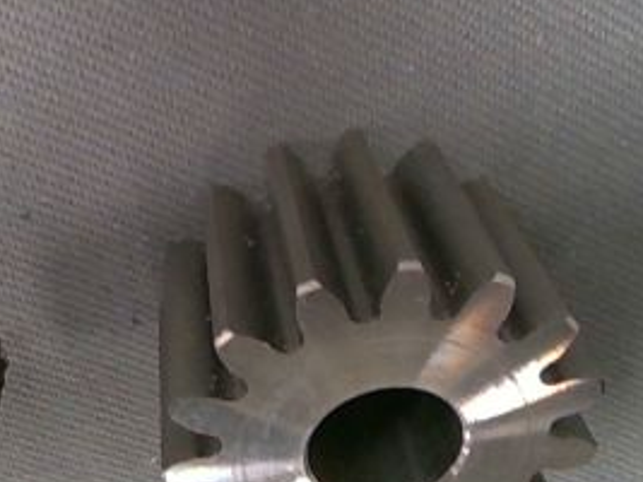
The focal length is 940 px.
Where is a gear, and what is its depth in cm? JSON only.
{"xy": [290, 381], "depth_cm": 8.4}
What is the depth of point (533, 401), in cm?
8.6
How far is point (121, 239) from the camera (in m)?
0.11
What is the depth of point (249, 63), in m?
0.10
